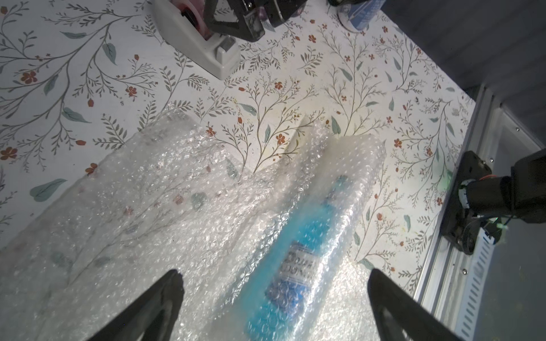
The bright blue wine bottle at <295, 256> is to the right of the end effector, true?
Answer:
Yes
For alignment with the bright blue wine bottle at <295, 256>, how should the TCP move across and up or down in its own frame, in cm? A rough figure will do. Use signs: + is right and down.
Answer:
[3, 9]
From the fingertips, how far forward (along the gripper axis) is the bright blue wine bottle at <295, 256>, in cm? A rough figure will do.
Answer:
9
